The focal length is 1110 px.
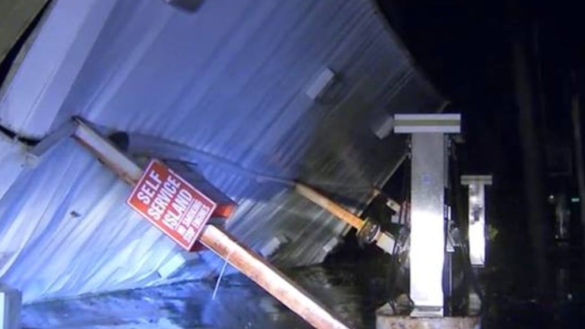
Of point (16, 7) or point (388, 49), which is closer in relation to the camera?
point (16, 7)

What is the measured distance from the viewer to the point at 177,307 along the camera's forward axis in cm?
1706

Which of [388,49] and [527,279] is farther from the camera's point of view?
[527,279]

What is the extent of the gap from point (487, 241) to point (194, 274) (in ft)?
30.8

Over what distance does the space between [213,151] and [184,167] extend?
2.79m

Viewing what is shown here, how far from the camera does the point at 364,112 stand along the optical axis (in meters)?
20.8

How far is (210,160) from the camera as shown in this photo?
49.2 ft

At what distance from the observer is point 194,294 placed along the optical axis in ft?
65.1

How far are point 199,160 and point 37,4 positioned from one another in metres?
4.99

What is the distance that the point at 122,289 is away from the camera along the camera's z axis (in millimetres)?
19086

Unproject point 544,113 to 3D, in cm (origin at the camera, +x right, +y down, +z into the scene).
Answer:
(1303, -264, 5688)

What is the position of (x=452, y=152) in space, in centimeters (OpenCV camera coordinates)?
(258, -19, 1780)

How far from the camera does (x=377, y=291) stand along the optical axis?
2033 centimetres

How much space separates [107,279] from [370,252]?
18.4 meters

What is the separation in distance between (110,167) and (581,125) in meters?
51.0

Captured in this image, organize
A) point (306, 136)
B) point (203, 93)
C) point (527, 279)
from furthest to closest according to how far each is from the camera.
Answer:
point (527, 279) > point (306, 136) > point (203, 93)

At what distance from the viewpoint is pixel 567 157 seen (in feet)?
160

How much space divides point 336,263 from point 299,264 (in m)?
3.05

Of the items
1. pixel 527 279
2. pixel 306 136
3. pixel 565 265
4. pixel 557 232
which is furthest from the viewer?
pixel 557 232

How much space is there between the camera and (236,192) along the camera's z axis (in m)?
17.2

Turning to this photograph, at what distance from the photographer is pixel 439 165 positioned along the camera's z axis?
527 inches

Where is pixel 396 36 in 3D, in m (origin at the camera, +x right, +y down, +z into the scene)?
(1.70, -2.10, 18.09)

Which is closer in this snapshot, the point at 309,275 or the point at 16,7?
the point at 16,7
